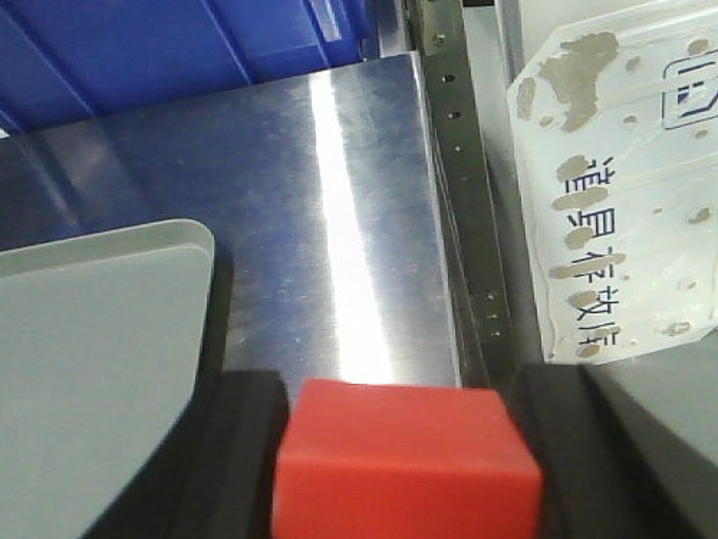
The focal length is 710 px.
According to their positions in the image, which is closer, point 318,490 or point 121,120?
point 318,490

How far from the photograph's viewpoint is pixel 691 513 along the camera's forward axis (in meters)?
0.074

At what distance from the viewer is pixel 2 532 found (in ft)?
1.223

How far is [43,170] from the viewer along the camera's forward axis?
0.573 m

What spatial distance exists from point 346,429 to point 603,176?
0.878 m

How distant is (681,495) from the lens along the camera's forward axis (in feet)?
0.255

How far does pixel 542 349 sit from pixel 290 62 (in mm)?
777

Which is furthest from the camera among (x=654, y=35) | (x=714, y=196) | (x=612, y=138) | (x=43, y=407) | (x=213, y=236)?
(x=714, y=196)

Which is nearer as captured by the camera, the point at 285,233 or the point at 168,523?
the point at 168,523

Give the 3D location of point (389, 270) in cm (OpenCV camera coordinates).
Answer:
(1.8, 0.0, 41.5)

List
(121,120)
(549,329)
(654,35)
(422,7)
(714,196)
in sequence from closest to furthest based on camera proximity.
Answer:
(121,120) → (422,7) → (654,35) → (714,196) → (549,329)

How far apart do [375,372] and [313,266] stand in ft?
0.280

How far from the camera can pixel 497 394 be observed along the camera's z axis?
4.60 inches

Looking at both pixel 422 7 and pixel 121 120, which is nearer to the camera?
pixel 121 120

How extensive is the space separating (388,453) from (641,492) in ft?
0.100

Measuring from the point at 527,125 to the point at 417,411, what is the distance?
0.778 m

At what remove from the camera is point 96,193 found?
1.761 feet

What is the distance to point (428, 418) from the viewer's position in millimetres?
104

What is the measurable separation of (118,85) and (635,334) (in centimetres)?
90.9

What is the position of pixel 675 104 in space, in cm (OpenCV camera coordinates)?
(38.1, -19.9, 83.0)

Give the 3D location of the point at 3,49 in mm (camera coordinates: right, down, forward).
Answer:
(-265, -165, 543)

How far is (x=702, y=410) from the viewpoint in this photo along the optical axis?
112.6 centimetres

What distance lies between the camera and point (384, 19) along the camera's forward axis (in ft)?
1.937
